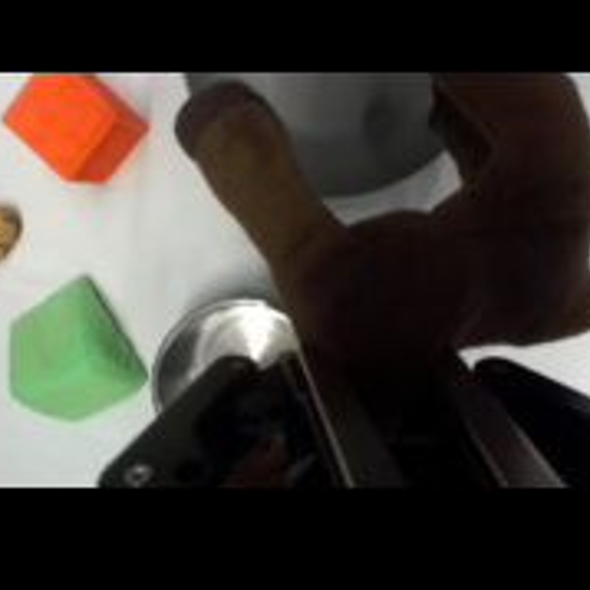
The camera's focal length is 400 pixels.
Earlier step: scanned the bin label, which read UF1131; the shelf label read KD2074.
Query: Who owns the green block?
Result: Can't tell from the photo
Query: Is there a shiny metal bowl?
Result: Yes, there is
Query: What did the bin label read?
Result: UF1131
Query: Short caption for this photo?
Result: Gripper holding a brown plush toy
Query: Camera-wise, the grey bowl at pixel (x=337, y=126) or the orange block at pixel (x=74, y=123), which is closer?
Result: orange block
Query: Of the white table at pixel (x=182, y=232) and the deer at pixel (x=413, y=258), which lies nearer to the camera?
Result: deer
